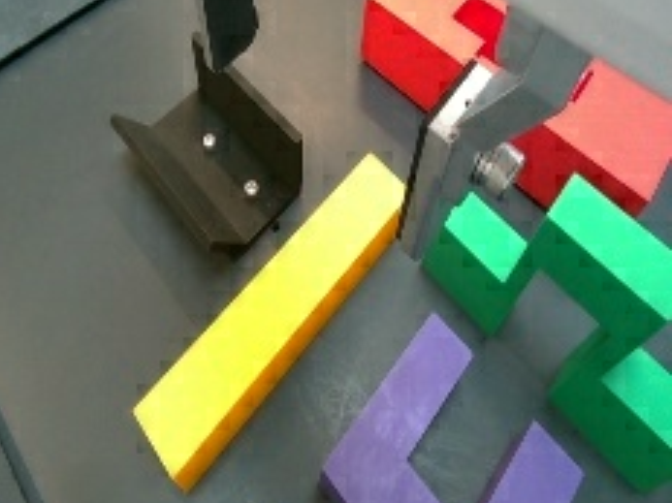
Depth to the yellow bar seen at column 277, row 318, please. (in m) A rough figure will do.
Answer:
0.27 m
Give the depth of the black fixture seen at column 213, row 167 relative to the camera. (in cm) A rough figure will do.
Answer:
36 cm
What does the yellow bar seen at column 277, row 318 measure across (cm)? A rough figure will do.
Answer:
5 cm
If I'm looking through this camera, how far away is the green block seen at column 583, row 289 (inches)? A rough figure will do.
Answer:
9 in
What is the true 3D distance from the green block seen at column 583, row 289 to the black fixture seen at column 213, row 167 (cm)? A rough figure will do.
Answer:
25 cm
